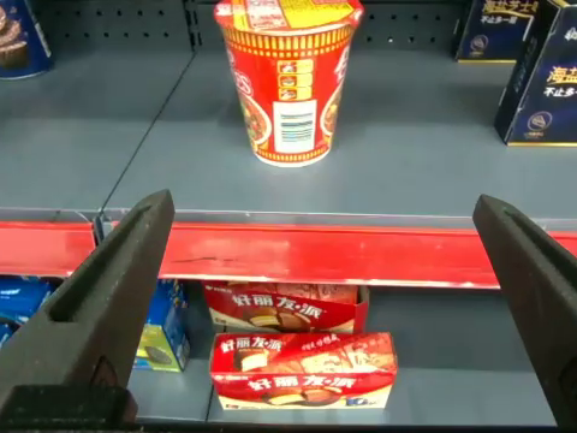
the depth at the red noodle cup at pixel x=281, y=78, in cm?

25.6 centimeters

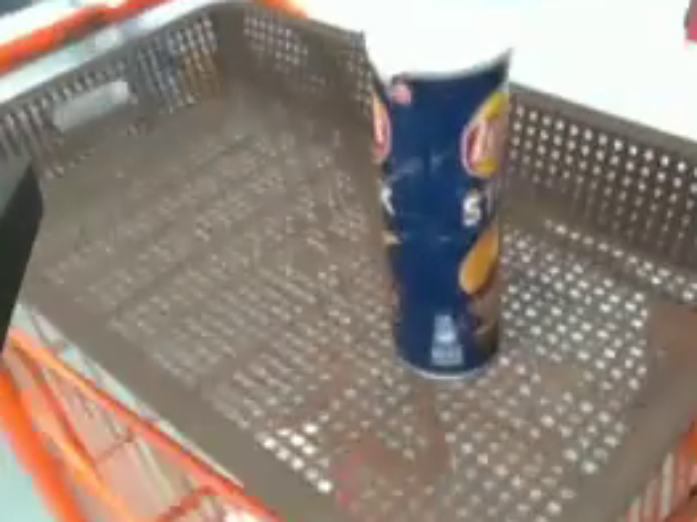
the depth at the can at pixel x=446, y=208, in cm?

43.5 centimeters

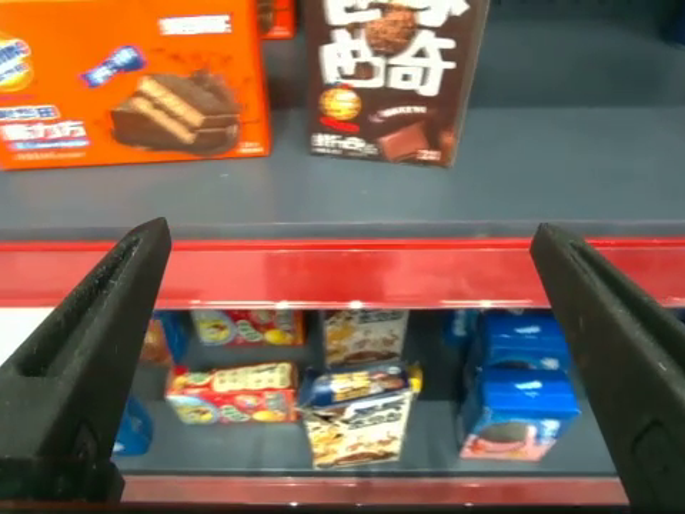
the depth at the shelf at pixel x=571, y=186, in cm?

29.4 centimeters

